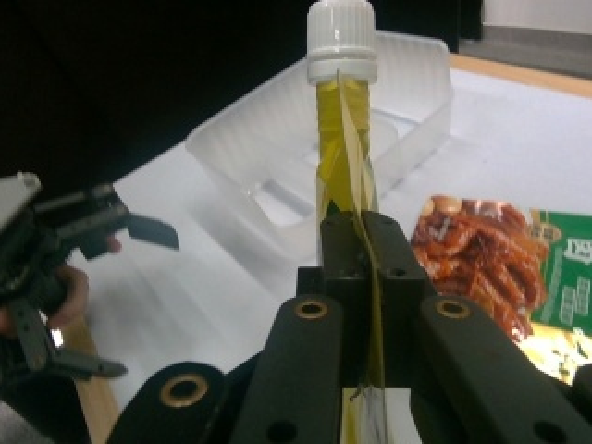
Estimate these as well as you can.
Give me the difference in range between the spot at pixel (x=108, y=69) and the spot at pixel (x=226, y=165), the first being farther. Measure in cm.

76.6 centimetres

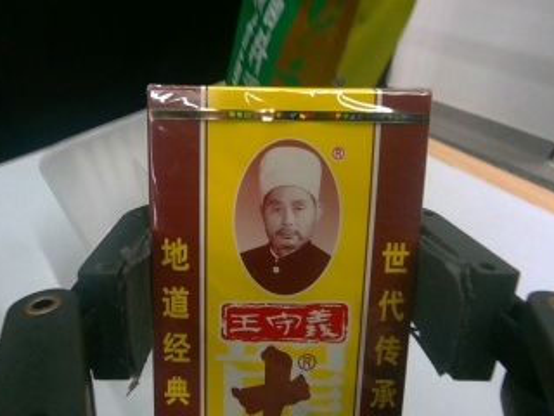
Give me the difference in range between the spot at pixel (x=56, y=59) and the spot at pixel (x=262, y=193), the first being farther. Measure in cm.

96.1 centimetres

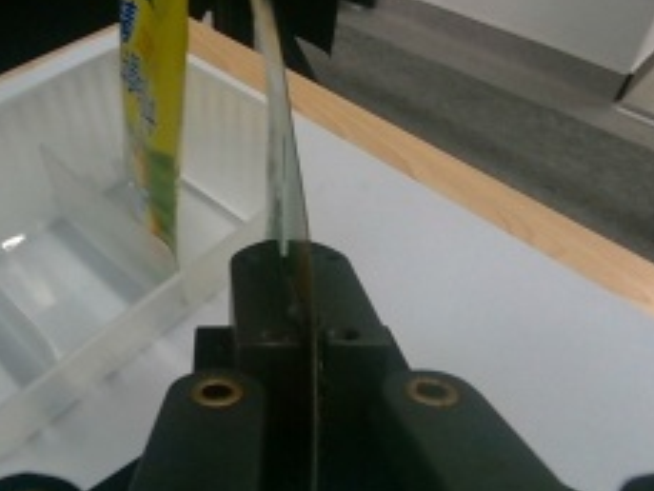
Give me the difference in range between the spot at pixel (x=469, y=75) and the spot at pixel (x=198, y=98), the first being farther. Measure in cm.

139.1 centimetres

